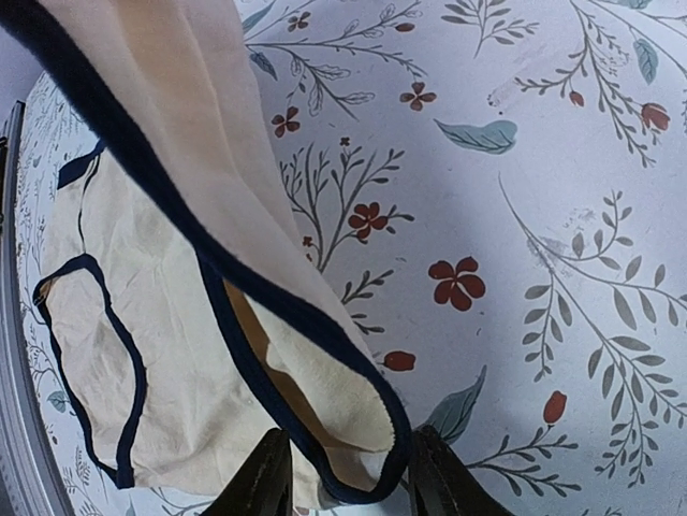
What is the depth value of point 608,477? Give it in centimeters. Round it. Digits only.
7
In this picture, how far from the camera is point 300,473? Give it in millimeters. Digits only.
106
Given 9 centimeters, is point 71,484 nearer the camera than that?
no
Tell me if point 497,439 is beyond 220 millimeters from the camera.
no
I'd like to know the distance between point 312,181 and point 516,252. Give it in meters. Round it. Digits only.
0.07
